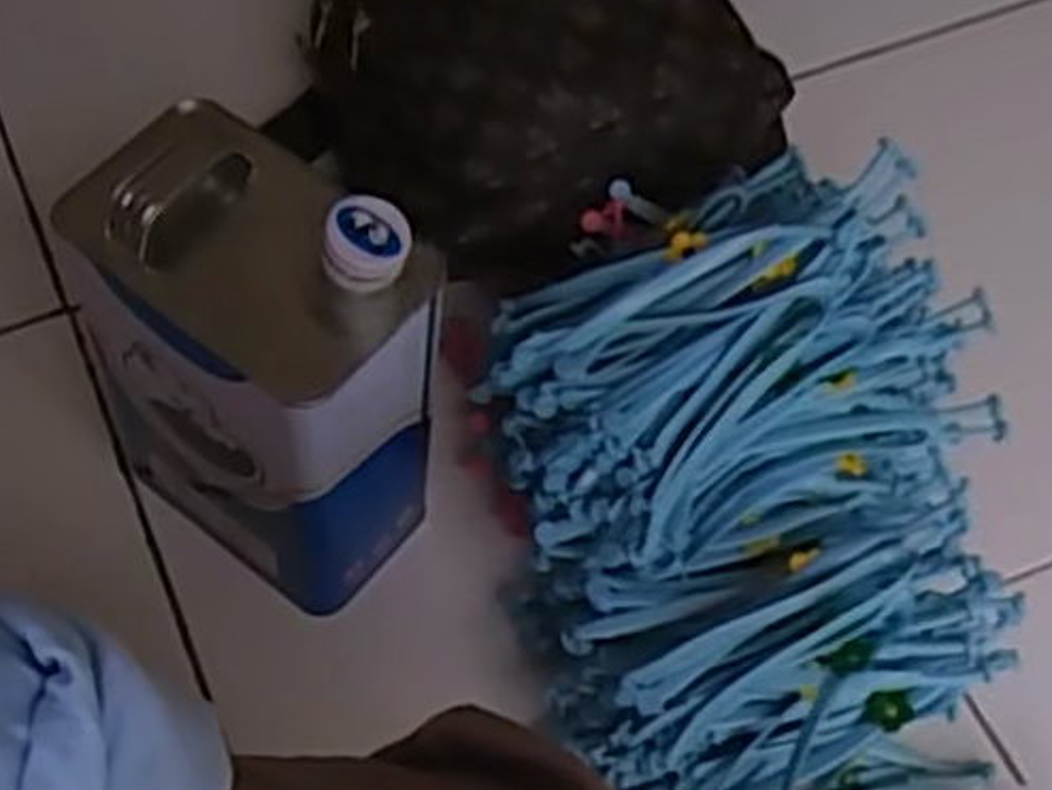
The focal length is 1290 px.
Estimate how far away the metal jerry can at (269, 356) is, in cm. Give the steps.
Edge pixels: (53, 205), (426, 504)
Real span ≈ 25.1 cm
Span in the image = √((426 − 53)² + (504 − 205)²) = 478 px
Distance from the camera = focal length × real span / span in the image = 1290 × 25.1 / 478 = 67.7 cm
